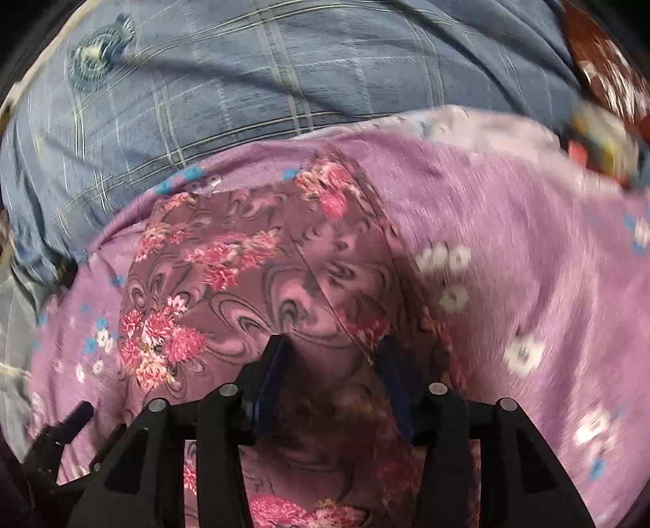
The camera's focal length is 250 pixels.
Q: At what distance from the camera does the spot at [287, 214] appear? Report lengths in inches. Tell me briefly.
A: The spot at [287, 214] sits 6.7 in from the camera.
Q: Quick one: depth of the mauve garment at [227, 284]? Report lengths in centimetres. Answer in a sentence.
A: From the viewpoint of this photo, the mauve garment at [227, 284] is 13.3 cm away.
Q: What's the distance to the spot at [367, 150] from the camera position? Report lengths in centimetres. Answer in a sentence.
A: The spot at [367, 150] appears at a camera distance of 21.7 cm.
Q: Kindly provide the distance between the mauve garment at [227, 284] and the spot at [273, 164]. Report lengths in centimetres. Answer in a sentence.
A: A string stretched from the mauve garment at [227, 284] to the spot at [273, 164] would measure 15.1 cm.
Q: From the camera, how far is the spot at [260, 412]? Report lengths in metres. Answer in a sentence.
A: The camera is separated from the spot at [260, 412] by 0.070 m.
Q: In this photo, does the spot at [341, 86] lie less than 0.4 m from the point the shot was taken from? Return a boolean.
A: True
